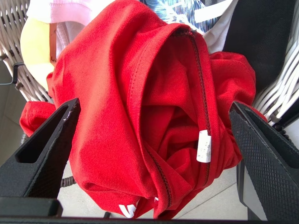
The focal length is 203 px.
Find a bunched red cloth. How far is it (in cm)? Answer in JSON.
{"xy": [124, 93], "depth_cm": 15.2}
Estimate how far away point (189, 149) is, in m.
0.18
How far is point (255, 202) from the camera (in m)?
0.40
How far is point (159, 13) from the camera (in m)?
0.18
